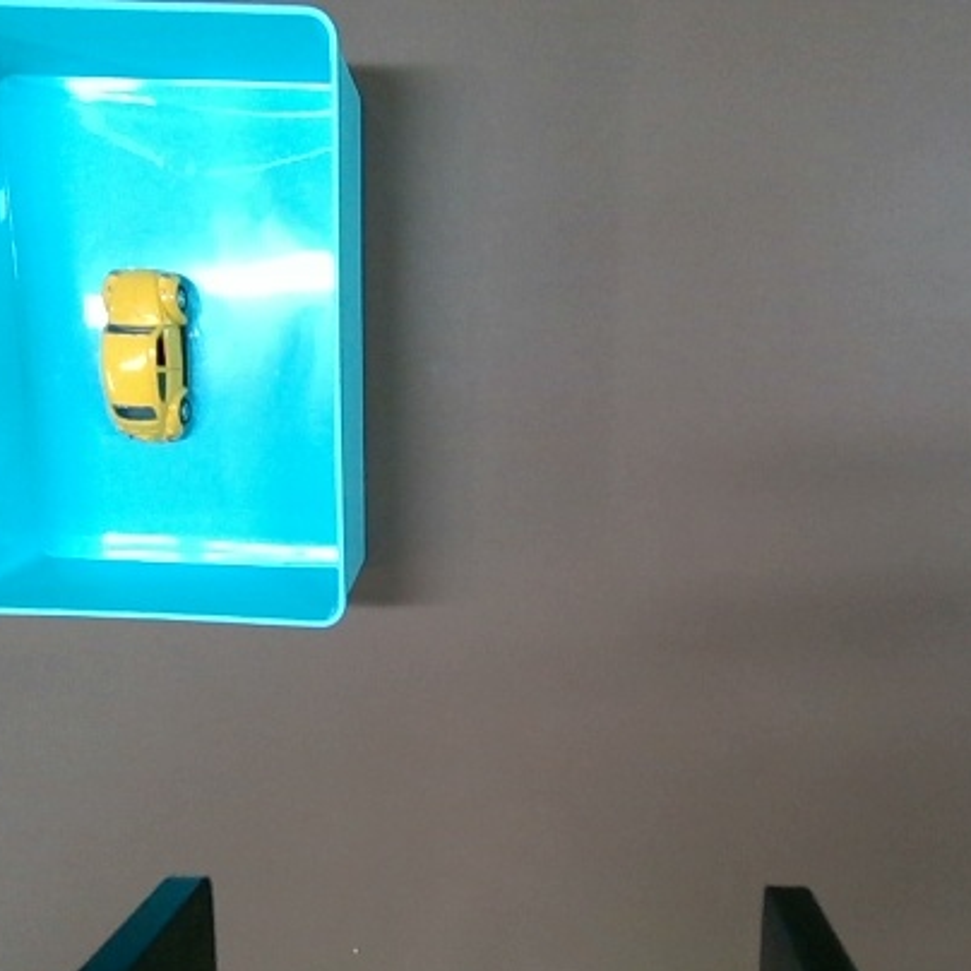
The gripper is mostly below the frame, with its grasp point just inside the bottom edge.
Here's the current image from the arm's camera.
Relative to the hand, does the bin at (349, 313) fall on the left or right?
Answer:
Left.
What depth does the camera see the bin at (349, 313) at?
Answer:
About 53.8 cm.
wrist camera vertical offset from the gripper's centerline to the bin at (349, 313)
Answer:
Up by 18.7 cm.
